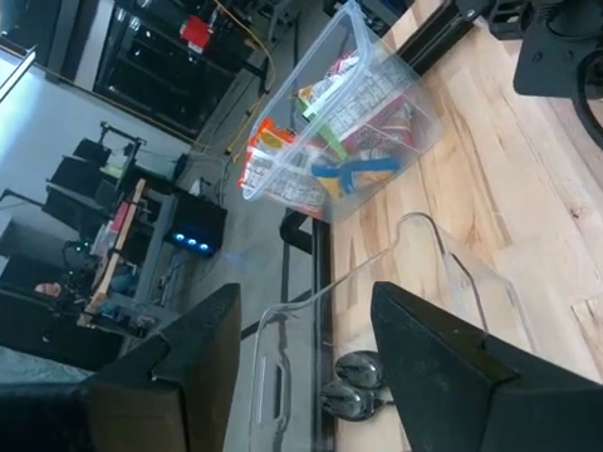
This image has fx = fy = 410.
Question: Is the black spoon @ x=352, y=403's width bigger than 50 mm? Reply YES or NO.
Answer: NO

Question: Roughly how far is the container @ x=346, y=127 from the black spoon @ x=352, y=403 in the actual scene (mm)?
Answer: 310 mm

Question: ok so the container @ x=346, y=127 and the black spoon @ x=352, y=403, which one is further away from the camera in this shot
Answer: The container

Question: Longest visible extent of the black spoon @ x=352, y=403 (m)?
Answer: 0.063 m

